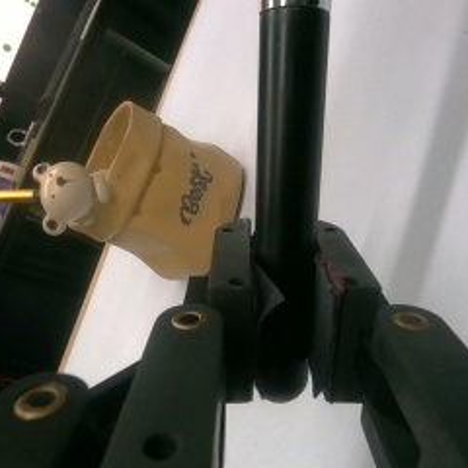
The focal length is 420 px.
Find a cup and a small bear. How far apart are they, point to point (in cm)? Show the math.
Cup: at (160, 205), depth ≈ 21.6 cm
Small bear: at (65, 194), depth ≈ 19.1 cm
Difference across the image ≈ 3.9 cm
Depth difference = 21.6 − 19.1 = 2.5 cm
Distance = √(difference across the image² + depth difference²) = √(3.9² + 2.5²) = 4.6 cm
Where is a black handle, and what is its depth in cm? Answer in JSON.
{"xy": [289, 147], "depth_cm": 8.2}
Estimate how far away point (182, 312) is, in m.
0.07
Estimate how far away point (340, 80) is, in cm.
21.2
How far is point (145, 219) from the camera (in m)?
0.21
